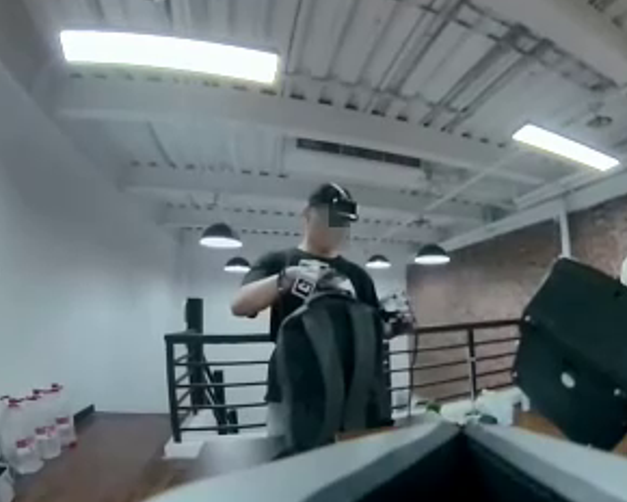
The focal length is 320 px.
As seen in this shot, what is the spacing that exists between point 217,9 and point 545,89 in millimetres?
2464

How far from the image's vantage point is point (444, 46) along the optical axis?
6.336 feet

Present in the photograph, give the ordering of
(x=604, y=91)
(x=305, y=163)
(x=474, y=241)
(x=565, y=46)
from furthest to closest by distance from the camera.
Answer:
(x=474, y=241) > (x=305, y=163) > (x=604, y=91) > (x=565, y=46)

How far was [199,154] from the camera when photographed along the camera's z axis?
12.982 feet

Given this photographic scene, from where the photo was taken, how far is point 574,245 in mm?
3098

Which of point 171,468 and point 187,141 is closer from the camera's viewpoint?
point 171,468

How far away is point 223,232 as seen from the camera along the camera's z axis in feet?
12.95

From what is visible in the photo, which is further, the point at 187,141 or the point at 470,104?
the point at 187,141

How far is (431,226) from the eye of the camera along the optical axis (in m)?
4.97

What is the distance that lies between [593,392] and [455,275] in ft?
18.41

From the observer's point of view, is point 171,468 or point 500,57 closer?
point 500,57

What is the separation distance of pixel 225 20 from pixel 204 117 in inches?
33.19

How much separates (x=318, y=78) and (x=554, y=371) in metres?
2.73

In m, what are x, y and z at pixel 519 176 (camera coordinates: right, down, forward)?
(2.193, -0.886, 3.048)

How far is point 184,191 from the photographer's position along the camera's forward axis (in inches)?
168.64

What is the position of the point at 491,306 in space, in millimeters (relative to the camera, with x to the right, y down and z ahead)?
(2666, 854, 4408)

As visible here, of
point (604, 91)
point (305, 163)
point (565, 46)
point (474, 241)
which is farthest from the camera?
point (474, 241)

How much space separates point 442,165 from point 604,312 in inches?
149.50

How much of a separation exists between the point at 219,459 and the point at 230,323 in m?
4.64

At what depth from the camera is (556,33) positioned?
122.1 cm

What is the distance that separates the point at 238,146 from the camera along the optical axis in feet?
12.20

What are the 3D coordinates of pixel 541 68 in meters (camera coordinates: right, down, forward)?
(1.557, -1.443, 1.850)

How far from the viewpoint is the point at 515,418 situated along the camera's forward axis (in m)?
2.29
